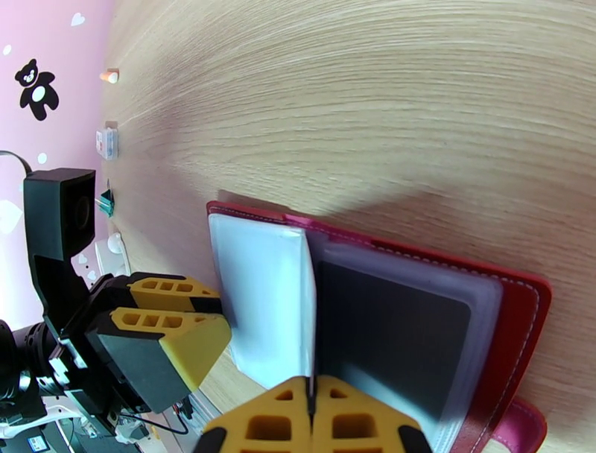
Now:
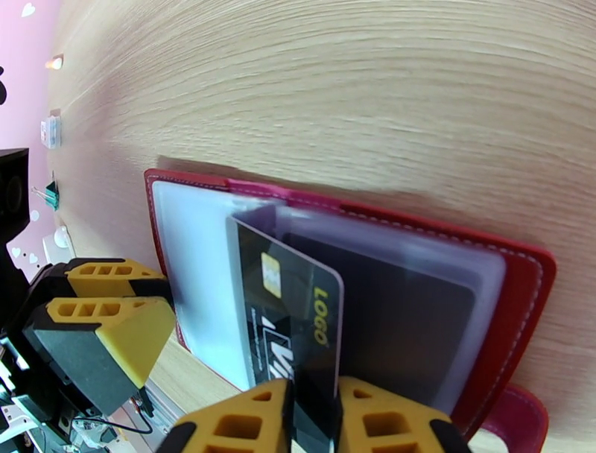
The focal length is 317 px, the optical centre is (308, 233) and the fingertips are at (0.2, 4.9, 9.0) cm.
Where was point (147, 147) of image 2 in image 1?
[211, 177]
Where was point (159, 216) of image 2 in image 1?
[215, 244]
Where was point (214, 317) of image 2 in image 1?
[267, 336]
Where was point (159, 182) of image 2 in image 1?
[220, 215]
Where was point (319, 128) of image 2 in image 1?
[368, 186]
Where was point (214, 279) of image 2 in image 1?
[270, 304]
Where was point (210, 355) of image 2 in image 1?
[257, 370]
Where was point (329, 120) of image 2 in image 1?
[376, 180]
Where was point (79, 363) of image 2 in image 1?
[138, 366]
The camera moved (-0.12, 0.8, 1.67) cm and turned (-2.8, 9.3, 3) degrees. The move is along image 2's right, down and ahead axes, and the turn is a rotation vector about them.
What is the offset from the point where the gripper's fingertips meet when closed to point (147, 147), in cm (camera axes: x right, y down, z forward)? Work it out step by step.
In image 1: (211, 177)
Lens distortion: too large to triangulate
Depth ≈ 13.7 cm
Right of the camera ≈ -8.0 cm
Down from the camera ≈ -4.3 cm
Offset = (right, down, depth) - fingertips = (-8.0, -4.3, 13.7) - (0.2, 4.9, 9.0) = (-8.2, -9.2, 4.7) cm
Would the fingertips close on that exact spot? no
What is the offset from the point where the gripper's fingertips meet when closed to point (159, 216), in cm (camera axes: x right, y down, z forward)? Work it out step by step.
In image 1: (215, 244)
Lens distortion: too large to triangulate
Depth ≈ 12.9 cm
Right of the camera ≈ -6.6 cm
Down from the camera ≈ -0.8 cm
Offset = (right, down, depth) - fingertips = (-6.6, -0.8, 12.9) - (0.2, 4.9, 9.0) = (-6.8, -5.7, 3.9) cm
Would the fingertips close on that exact spot? no
